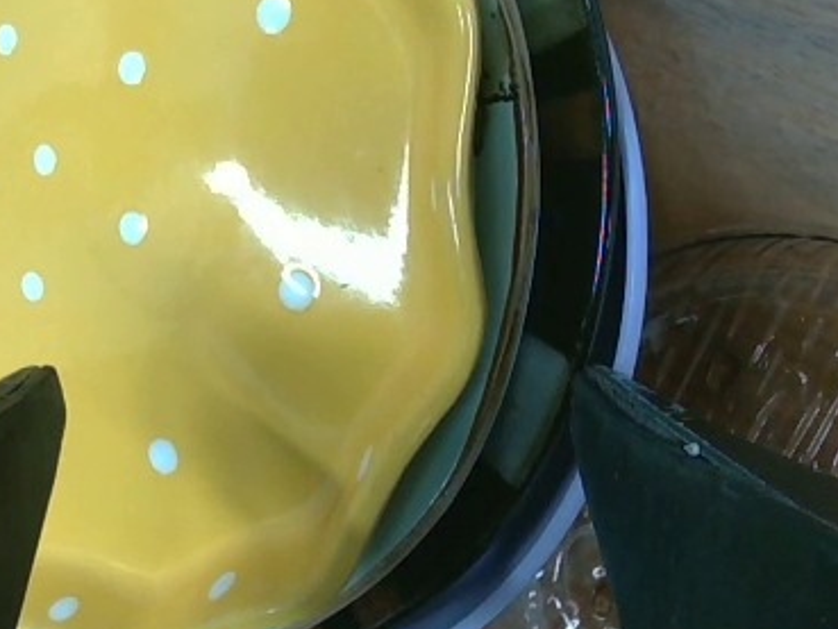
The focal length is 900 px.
1. How far forward along the approach axis does the dotted plate at x=112, y=80 sit relative to the gripper's fingertips? (in centimeters)
6 cm
2. Need to know: does aligning with the dotted plate at x=112, y=80 require a leftward move of the jaws?
Yes
